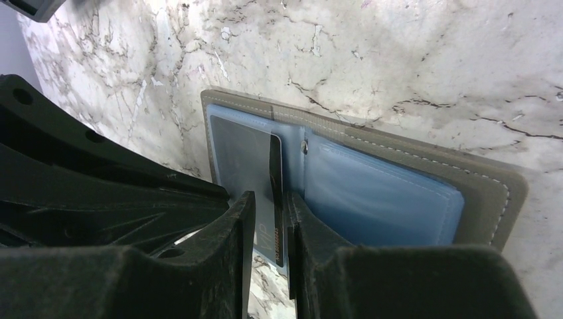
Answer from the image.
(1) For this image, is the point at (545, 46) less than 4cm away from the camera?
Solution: no
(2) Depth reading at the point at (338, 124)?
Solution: 11.9cm
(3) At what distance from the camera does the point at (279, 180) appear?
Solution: 14.4cm
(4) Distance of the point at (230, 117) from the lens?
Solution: 16.2cm
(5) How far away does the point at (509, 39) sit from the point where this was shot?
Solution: 7.7cm
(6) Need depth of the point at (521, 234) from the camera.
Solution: 8.9cm
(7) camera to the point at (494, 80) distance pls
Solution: 8.2cm
